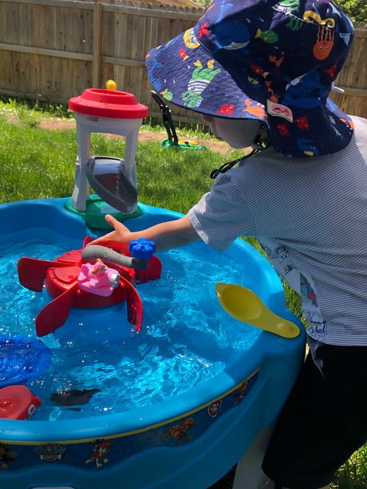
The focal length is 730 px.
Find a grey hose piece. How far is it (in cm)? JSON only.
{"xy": [112, 257], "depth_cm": 130.6}
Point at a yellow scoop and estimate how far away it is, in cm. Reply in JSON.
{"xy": [253, 310], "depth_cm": 124.2}
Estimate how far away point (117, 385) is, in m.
1.241
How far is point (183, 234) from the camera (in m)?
1.176
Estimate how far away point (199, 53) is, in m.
1.023
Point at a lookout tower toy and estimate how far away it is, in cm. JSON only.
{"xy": [104, 167], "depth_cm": 164.2}
